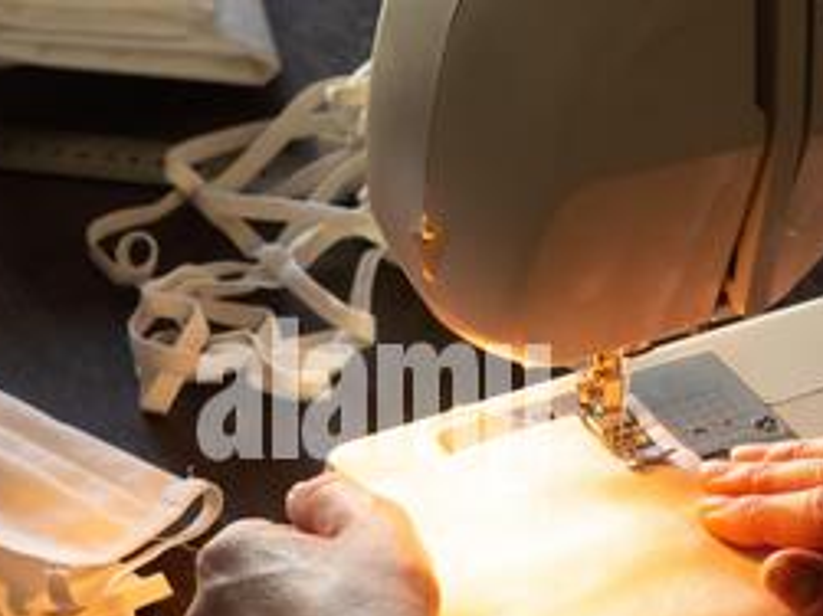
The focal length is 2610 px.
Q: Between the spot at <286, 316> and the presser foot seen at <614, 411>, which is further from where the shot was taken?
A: spot at <286, 316>
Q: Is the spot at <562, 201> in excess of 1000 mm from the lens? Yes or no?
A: no
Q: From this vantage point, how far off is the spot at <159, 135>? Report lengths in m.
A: 1.13
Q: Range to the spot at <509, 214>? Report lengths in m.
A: 0.77
